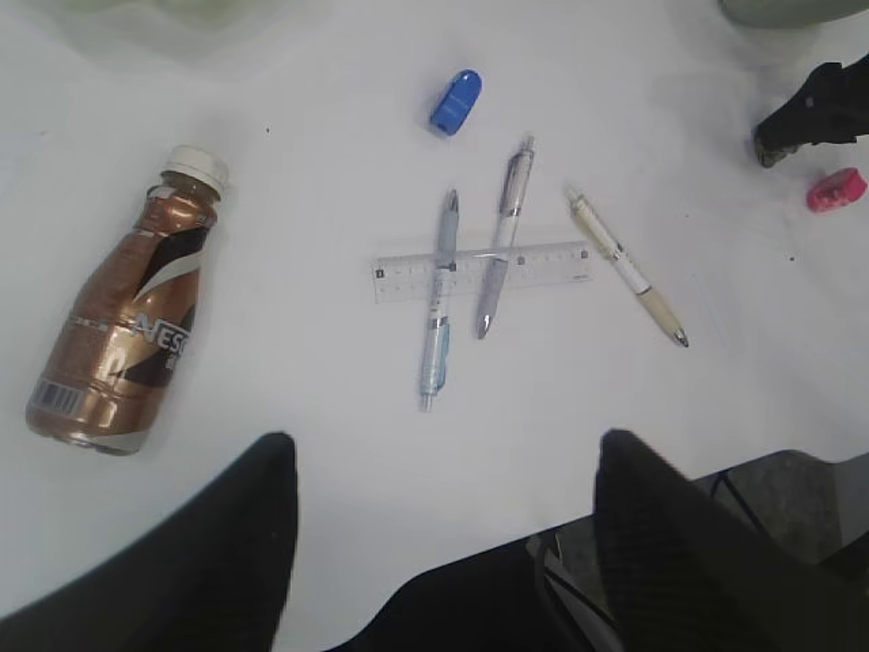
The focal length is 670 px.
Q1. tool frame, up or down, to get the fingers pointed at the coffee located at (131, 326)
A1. down

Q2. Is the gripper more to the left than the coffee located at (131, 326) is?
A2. no

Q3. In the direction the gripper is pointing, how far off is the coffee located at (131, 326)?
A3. approx. 20.1 cm

